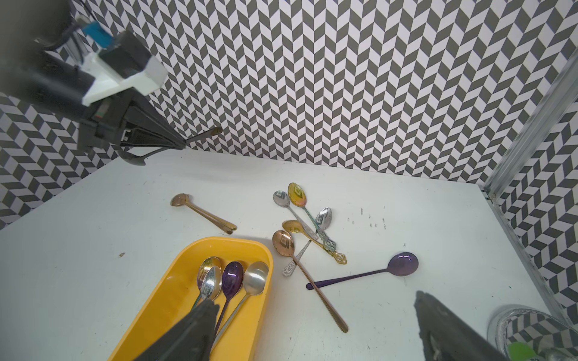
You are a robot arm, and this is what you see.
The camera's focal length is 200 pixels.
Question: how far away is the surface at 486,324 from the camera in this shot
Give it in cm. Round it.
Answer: I'd say 33 cm.

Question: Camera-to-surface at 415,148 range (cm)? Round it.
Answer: 53 cm.

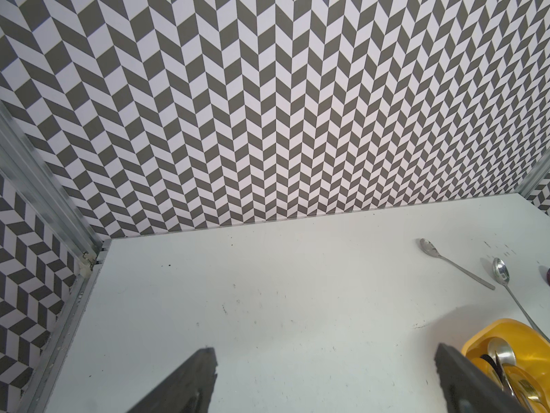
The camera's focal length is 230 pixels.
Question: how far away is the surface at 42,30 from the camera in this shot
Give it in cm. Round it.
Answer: I'd say 32 cm.

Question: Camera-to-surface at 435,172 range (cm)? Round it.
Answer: 55 cm.

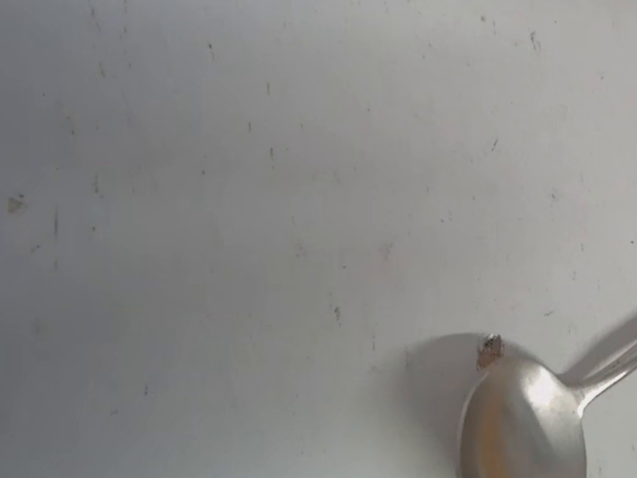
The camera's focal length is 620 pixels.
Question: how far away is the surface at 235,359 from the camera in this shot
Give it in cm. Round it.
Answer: I'd say 17 cm.

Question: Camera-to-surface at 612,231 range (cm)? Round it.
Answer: 19 cm.

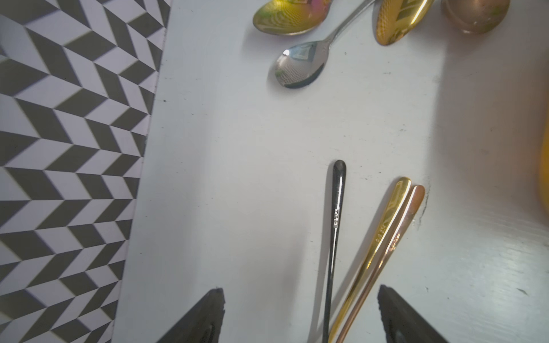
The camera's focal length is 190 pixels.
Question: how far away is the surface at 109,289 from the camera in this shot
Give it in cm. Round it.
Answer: I'd say 23 cm.

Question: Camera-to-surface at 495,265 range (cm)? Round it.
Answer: 14 cm.

